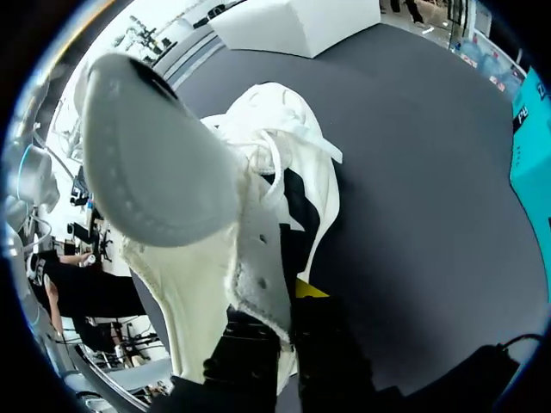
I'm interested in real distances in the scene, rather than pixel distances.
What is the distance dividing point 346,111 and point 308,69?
13.7 centimetres

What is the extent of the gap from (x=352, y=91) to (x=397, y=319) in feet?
1.01

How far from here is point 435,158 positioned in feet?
0.53

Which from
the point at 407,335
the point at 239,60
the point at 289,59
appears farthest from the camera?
the point at 239,60

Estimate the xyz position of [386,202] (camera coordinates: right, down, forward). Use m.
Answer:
(0.107, -0.010, 0.176)

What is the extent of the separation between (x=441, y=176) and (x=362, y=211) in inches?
4.49

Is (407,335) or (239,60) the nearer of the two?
(407,335)

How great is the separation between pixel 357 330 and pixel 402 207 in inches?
5.70

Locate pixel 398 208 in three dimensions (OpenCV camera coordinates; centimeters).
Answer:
(11.9, -0.3, 17.1)

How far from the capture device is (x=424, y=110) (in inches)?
6.78

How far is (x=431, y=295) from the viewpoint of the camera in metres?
0.14

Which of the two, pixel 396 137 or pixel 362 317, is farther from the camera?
pixel 396 137

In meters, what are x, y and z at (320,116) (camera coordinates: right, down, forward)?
(0.045, -0.133, 0.225)

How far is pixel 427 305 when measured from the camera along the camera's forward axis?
0.14 metres

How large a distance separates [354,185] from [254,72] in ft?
1.09

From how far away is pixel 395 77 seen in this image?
0.20 m

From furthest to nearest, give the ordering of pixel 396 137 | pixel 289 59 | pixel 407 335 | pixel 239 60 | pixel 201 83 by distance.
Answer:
1. pixel 201 83
2. pixel 239 60
3. pixel 289 59
4. pixel 396 137
5. pixel 407 335

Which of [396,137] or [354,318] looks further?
[396,137]

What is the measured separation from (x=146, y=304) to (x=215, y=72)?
64.6 centimetres

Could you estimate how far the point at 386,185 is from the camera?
7.07 inches

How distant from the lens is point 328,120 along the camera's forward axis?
0.721 feet

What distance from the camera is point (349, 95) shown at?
8.52 inches

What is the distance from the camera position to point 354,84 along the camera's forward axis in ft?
0.71
